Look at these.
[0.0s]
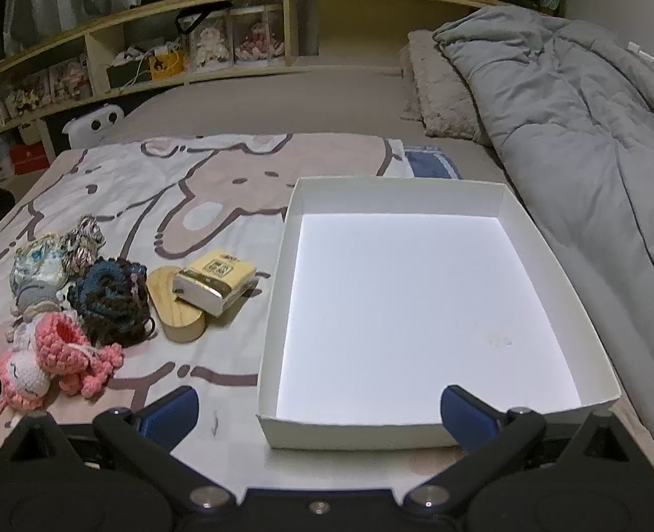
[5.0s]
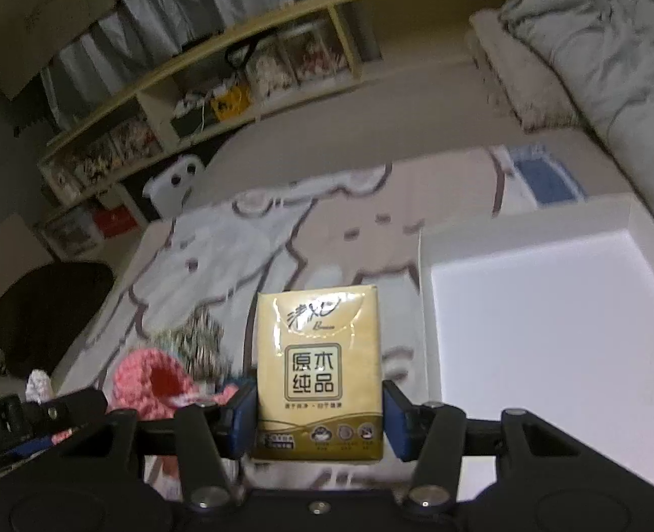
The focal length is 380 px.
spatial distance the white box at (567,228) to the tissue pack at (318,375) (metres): 0.368
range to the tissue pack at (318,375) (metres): 0.121
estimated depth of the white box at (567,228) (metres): 0.355
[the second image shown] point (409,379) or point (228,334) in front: point (409,379)
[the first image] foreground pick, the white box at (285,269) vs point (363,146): white box at (285,269)
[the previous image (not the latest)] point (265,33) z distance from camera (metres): 1.004
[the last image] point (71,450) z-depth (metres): 0.059
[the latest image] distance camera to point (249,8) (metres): 1.088
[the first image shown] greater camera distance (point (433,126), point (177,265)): point (433,126)
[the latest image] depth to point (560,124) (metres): 0.582
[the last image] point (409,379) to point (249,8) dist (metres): 1.327
